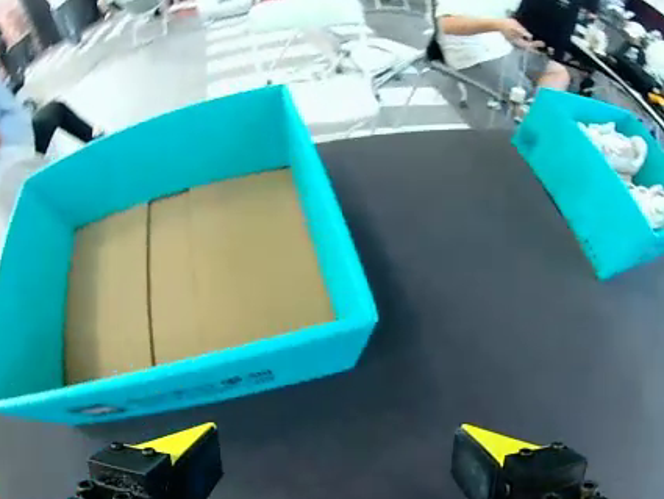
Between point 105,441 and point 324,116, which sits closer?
point 105,441

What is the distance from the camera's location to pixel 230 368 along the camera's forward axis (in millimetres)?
206

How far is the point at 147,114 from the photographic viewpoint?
5.996 ft

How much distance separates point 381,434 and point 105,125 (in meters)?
2.49

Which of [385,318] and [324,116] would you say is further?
[324,116]

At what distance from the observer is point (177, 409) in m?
0.29

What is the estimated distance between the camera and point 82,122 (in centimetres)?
140.1

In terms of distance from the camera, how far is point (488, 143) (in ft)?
1.75

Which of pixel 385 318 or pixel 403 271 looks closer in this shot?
pixel 385 318

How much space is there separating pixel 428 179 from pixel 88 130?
1961mm

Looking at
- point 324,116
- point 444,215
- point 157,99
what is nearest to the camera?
point 444,215

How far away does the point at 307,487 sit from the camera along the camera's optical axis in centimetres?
26.0

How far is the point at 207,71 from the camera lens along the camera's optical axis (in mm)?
2119

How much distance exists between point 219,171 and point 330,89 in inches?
36.15

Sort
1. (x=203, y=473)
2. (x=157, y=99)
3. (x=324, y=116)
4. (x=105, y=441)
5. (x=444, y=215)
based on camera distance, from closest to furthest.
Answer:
(x=203, y=473), (x=105, y=441), (x=444, y=215), (x=324, y=116), (x=157, y=99)

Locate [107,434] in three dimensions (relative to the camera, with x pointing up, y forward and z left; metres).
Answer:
(-0.196, 0.269, 0.263)

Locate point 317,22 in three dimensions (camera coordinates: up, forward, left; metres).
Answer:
(0.970, 1.160, 0.063)

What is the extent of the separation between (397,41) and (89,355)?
3143 millimetres

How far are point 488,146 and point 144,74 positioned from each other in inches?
110.61

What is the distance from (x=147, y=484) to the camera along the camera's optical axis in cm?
5.4

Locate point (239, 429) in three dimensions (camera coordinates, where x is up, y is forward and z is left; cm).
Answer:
(-17.7, 28.8, 9.5)

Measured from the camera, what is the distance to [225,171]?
1.417 feet

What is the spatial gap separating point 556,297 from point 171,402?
48.5cm
